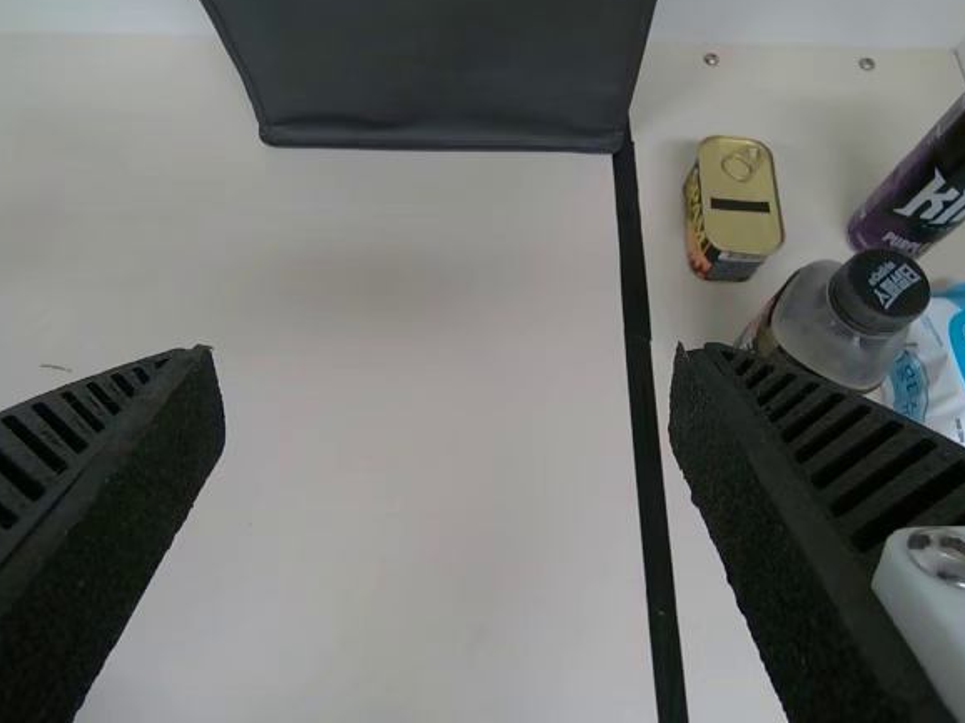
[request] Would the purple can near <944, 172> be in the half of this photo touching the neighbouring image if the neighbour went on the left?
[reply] no
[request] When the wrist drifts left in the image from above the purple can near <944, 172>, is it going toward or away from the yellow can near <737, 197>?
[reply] toward
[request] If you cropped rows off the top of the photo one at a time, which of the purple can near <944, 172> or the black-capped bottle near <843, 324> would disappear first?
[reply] the purple can
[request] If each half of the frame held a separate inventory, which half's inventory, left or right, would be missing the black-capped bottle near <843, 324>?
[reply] left
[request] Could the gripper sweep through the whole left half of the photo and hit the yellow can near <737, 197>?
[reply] no
